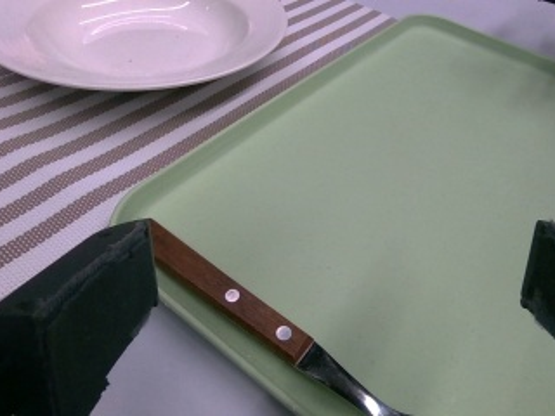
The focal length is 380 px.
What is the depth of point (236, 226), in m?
0.198
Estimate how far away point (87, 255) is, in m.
0.068
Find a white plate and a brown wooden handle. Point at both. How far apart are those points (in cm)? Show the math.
White plate: at (120, 45), depth ≈ 29.1 cm
Brown wooden handle: at (184, 264), depth ≈ 16.8 cm
Gap in the image plane ≈ 17.6 cm
Depth gap = 29.1 − 16.8 = 12.3 cm
Distance = √(gap in the image plane² + depth gap²) = √(17.6² + 12.3²) = 21.5 cm
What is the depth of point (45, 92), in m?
0.257
